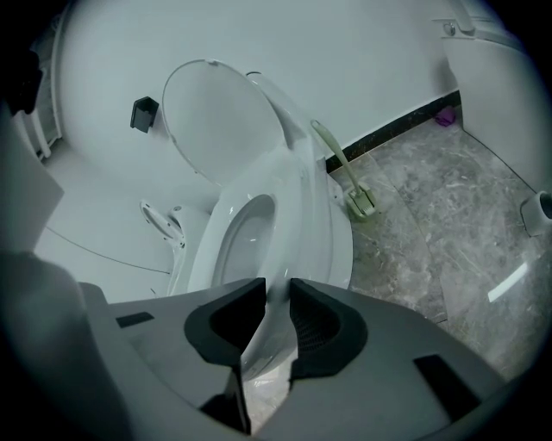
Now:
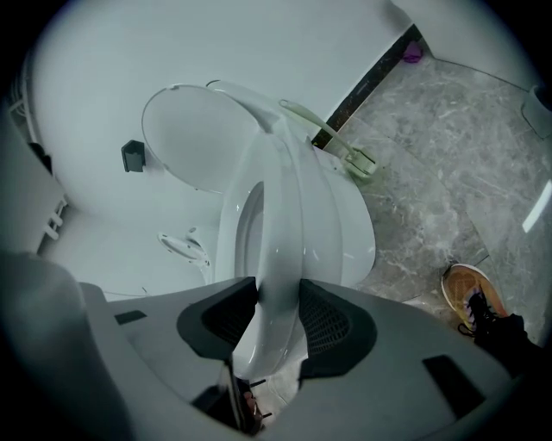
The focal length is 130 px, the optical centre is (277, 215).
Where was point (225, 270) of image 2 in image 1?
[205, 265]
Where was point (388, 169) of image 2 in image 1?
[383, 215]
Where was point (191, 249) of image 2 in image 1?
[171, 227]
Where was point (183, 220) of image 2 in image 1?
[170, 194]
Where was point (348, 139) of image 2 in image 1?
[355, 174]
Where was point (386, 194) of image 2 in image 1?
[374, 238]
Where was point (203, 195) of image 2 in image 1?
[199, 177]
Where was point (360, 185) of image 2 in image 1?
[352, 221]
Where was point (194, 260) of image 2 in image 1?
[169, 238]
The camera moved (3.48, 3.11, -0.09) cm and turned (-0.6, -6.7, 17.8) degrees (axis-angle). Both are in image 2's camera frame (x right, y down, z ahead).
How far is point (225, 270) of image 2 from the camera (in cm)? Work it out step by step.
Match in image 1: (205, 265)
Lens distortion: too large to triangulate
Depth: about 30.4 cm
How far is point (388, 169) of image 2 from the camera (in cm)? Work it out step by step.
Match in image 1: (383, 215)
Lens distortion: too large to triangulate
Depth: about 36.5 cm
